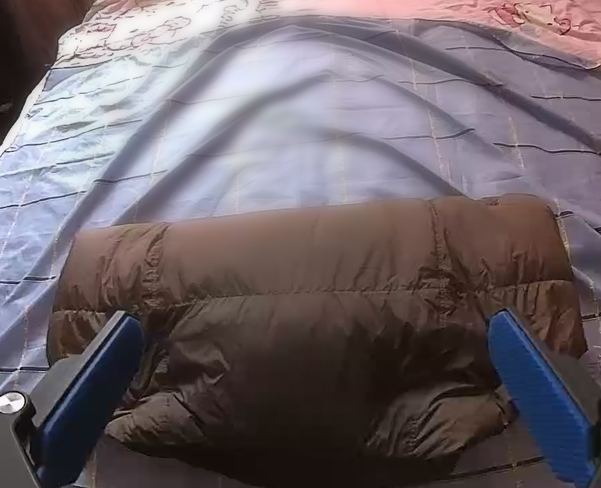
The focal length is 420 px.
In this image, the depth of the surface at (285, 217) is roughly 42.8 centimeters.
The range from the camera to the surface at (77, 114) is 78.5 centimeters.
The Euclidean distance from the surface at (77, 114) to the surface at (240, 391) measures 74.5 centimeters.
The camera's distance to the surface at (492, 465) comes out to 35.6 centimeters.
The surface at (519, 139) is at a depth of 59.0 centimeters.
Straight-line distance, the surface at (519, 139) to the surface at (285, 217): 42.5 centimeters.
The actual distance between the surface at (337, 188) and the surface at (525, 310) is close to 32.5 centimeters.
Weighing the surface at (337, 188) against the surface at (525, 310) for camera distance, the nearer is the surface at (525, 310).
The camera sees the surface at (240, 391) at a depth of 33.6 centimeters.
